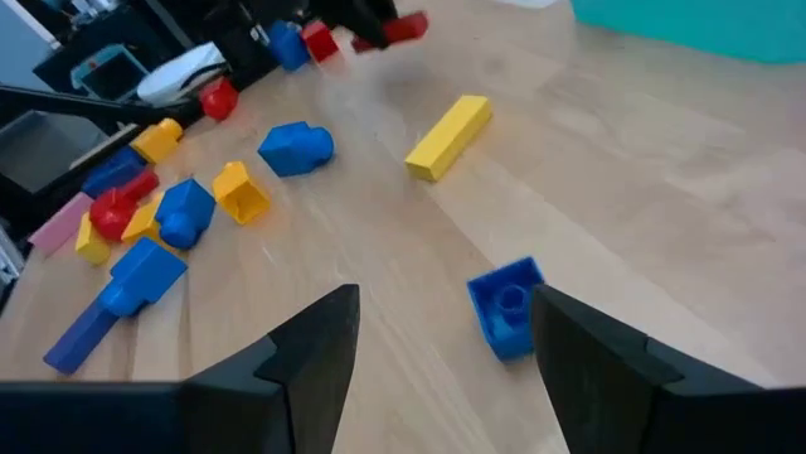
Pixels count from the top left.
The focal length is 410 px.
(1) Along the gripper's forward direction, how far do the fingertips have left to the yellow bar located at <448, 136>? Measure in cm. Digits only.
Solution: 18
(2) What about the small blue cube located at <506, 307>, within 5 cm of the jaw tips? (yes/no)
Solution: no
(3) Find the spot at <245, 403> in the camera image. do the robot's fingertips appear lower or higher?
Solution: higher
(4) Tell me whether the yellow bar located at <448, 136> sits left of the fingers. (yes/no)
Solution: no
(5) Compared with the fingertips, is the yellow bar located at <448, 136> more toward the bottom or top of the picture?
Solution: top
